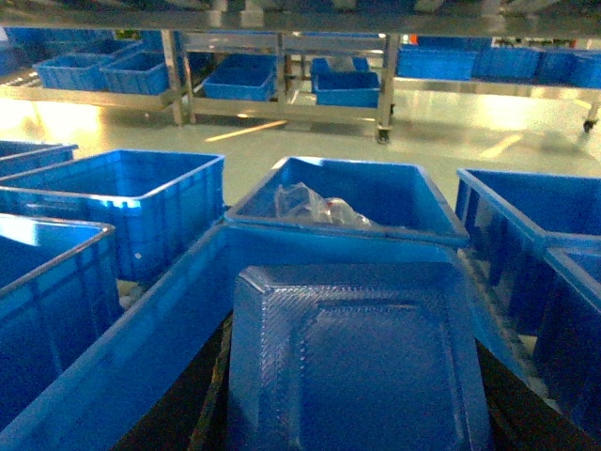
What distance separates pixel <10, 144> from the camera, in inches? 43.8
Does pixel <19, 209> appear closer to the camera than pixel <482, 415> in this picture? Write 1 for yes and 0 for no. 0
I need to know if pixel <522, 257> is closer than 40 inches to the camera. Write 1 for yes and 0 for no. 1
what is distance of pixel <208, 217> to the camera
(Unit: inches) 36.7
